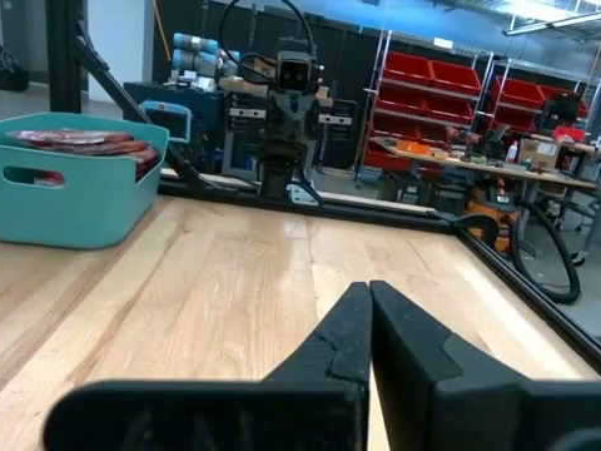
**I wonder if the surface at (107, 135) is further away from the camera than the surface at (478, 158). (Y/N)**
N

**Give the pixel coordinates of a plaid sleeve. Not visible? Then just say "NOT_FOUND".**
NOT_FOUND

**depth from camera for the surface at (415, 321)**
Close to 7.8 centimetres.

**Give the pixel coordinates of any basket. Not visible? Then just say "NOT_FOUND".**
(88, 188)

